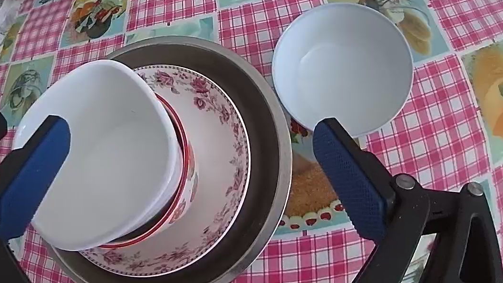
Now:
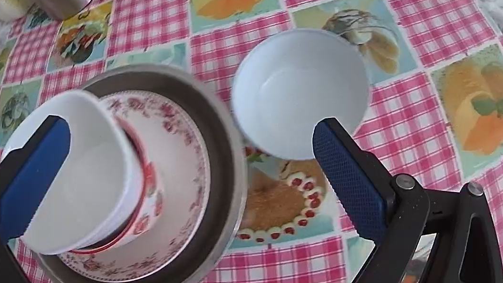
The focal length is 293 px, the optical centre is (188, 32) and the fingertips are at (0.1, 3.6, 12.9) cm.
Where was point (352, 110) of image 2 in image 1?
[394, 89]
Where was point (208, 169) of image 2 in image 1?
[248, 149]
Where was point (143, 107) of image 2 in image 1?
[172, 82]
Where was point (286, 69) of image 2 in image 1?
[325, 44]
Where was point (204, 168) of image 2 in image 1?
[244, 148]
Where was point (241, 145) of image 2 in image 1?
[285, 122]
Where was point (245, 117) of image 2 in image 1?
[285, 93]
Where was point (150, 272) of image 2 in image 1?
[184, 265]
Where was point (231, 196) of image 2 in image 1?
[276, 178]
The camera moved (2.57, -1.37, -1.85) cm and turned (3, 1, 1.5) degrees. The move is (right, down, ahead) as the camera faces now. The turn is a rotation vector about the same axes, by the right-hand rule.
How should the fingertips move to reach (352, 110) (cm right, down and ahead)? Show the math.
Same point in image 1: (394, 89)
Lens distortion: too large to triangulate
Estimated depth ≈ 20.2 cm
Right of the camera ≈ 13.1 cm
Down from the camera ≈ 6.2 cm
From the fingertips = (right, down, depth) - fingertips = (13.1, 6.2, 20.2) - (0.1, 3.6, 12.9) = (13.0, 2.6, 7.3) cm
If I closed now, would that point be between the fingertips? no
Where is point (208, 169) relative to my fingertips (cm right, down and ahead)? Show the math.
Same point in image 1: (248, 149)
Lens distortion: too large to triangulate
Estimated depth ≈ 19.9 cm
Right of the camera ≈ 1.5 cm
Down from the camera ≈ 10.1 cm
From the fingertips = (right, down, depth) - fingertips = (1.5, 10.1, 19.9) - (0.1, 3.6, 12.9) = (1.4, 6.5, 7.0) cm
If I closed now, would that point be between the fingertips? no
